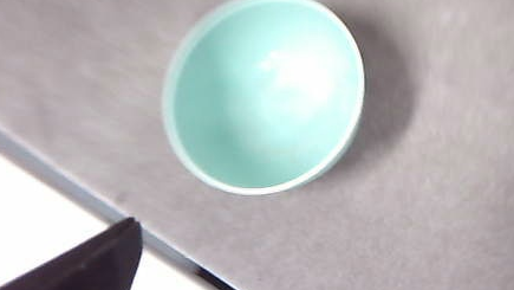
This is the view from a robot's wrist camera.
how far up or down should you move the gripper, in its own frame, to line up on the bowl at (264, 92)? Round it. Down by 2 inches
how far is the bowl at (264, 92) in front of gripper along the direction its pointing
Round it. 9 inches
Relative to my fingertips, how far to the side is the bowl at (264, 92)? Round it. Left by 2 inches
